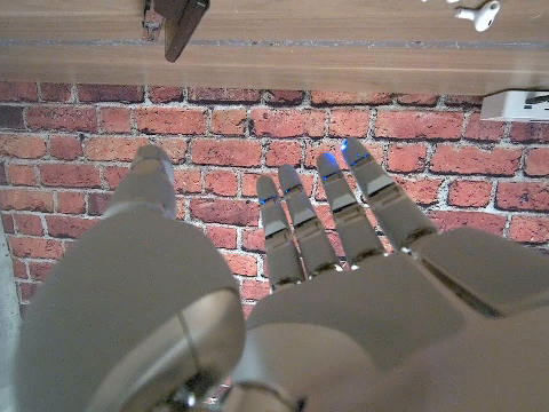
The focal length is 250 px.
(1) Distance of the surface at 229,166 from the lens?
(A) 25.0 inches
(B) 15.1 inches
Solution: (A)
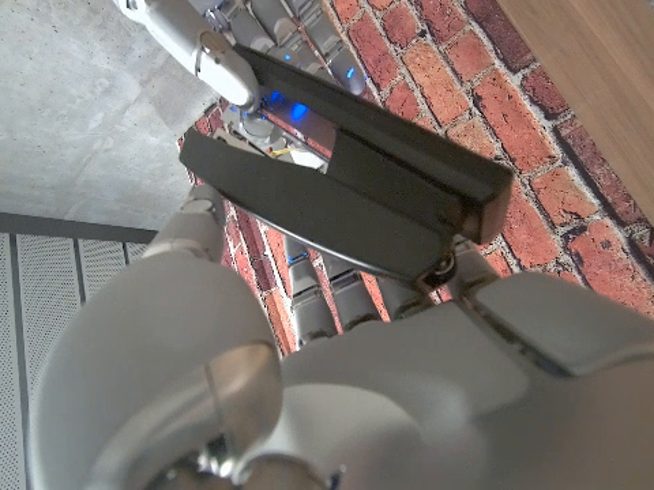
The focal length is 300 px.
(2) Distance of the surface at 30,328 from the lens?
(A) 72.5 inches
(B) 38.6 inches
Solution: (B)
